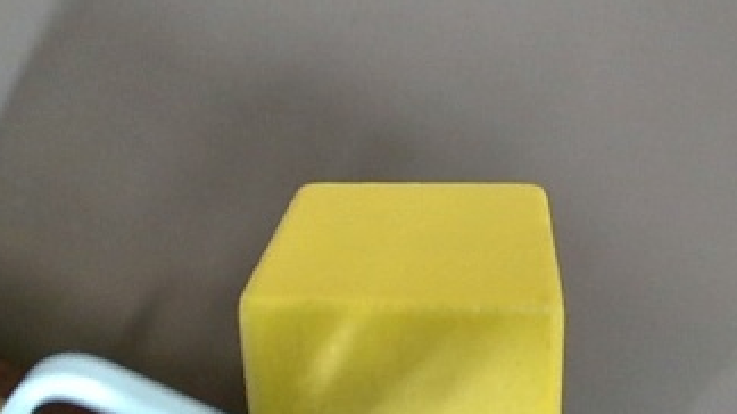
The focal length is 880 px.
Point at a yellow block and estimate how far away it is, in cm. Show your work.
Position in the image: (401, 367)
Edge pixels: (244, 371), (562, 371)
Span in the image = 562 - 244 = 318 px
Actual span ≈ 4.8 cm
Depth = focal length · actual span / span in the image = 880 · 4.8 / 318 = 13.3 cm
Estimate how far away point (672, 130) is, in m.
0.399
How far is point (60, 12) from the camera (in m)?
0.358
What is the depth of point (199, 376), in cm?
41.2
